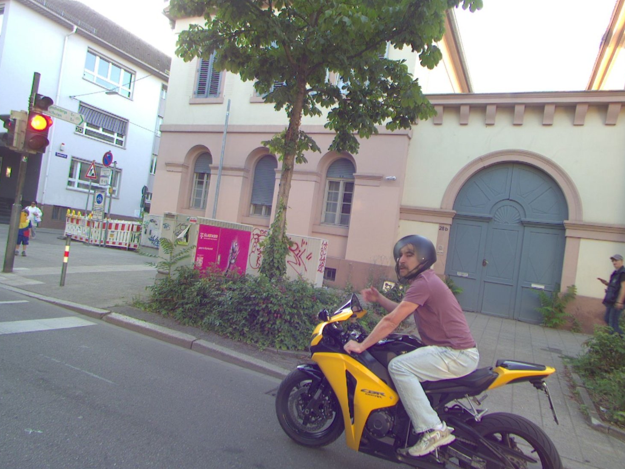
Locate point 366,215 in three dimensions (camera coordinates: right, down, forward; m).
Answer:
(1.52, -0.52, 11.88)

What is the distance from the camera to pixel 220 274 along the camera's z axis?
7.34 meters

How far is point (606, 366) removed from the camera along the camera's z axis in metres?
6.30

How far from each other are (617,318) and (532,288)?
2.29 m

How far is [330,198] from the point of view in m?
13.3

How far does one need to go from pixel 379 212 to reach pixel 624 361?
21.3 ft

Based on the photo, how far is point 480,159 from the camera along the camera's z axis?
10955 millimetres

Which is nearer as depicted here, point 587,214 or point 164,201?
point 587,214

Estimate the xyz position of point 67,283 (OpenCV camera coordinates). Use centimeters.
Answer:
(-472, 91, 822)

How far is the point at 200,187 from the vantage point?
50.9 ft

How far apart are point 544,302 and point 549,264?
915 millimetres

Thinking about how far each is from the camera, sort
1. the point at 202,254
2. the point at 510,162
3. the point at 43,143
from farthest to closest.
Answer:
the point at 510,162
the point at 43,143
the point at 202,254

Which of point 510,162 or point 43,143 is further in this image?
point 510,162

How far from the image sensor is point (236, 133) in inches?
555

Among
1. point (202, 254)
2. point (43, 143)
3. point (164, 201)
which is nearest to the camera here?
point (202, 254)

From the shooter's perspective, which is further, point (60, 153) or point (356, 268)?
point (60, 153)

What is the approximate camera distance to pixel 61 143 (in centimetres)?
2349

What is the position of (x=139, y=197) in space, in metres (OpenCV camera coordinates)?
(-11.52, -2.38, 28.31)

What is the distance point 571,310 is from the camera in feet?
32.1

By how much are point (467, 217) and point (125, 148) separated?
23.0m

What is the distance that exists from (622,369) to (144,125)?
28438mm

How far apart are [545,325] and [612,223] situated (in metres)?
2.76

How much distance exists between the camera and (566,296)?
32.2ft
